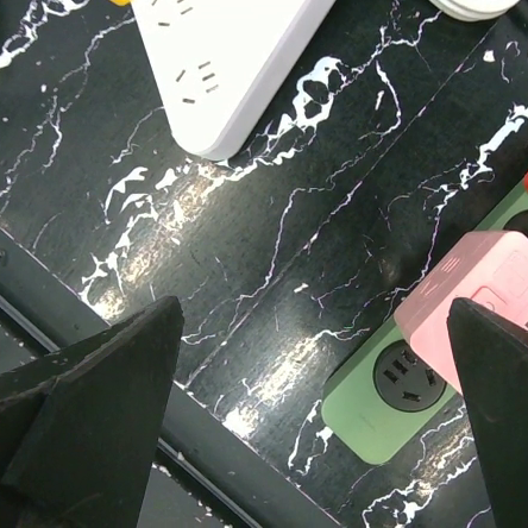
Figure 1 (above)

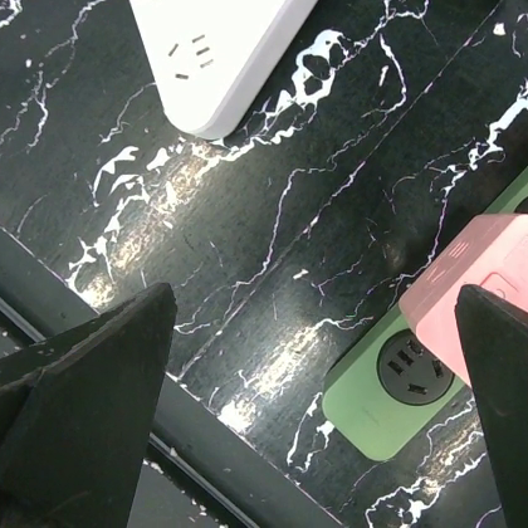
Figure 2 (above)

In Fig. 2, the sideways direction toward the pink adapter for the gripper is right.
